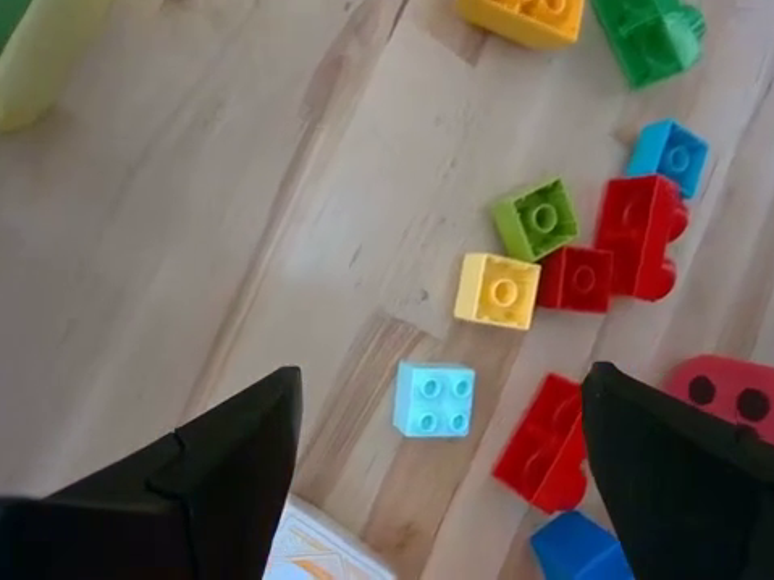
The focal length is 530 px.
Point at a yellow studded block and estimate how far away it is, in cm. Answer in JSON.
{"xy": [496, 278], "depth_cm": 24.8}
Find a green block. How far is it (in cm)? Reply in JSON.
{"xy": [534, 214], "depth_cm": 24.8}
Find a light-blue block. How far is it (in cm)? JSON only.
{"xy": [432, 385], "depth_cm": 23.9}
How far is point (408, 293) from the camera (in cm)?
25.2
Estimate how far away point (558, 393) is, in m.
0.270
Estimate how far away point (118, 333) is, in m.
0.210
